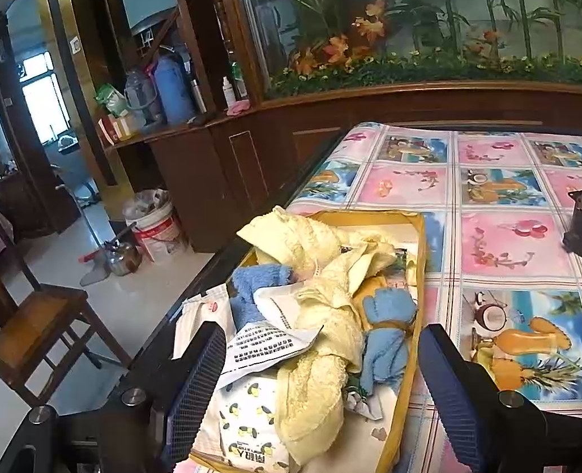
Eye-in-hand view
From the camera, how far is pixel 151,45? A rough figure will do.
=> 179 cm.
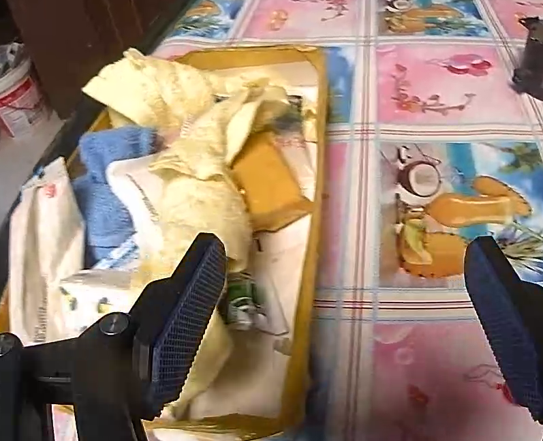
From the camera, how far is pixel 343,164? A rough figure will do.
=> 30 cm.
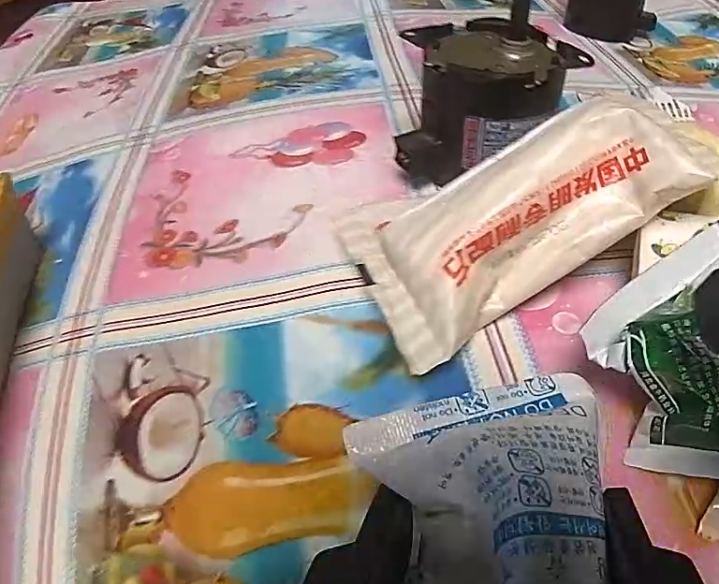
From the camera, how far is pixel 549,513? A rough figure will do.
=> 10 cm.
